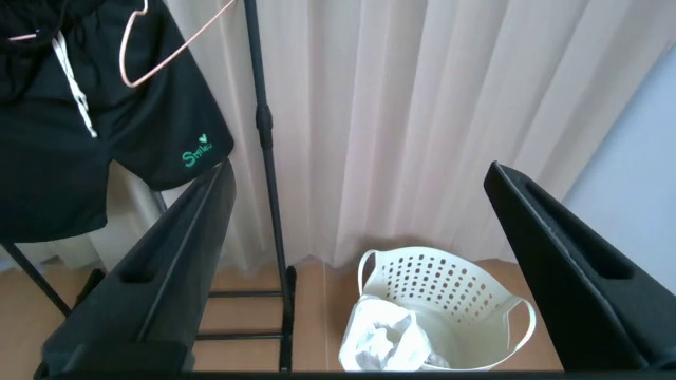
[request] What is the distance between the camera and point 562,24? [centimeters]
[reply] around 80.2 cm
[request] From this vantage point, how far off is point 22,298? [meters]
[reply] around 1.262 m
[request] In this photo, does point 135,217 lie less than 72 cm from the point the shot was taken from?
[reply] no
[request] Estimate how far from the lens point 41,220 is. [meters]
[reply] around 0.685 m
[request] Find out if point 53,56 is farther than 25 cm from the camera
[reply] yes
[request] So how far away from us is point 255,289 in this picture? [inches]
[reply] around 52.5 in
